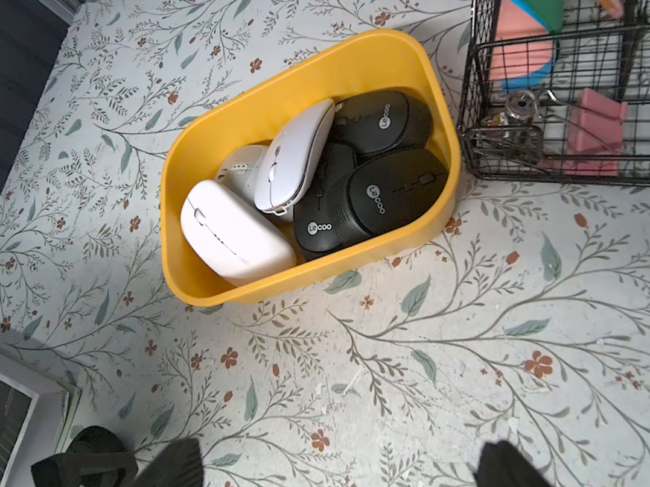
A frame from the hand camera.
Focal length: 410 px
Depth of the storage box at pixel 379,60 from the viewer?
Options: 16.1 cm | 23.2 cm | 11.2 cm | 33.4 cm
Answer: 33.4 cm
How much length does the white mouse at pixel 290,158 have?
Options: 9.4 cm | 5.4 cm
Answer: 9.4 cm
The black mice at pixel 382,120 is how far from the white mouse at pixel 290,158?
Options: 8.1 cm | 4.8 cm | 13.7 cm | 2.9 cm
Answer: 8.1 cm
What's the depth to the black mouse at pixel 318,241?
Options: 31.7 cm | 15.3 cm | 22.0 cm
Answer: 31.7 cm
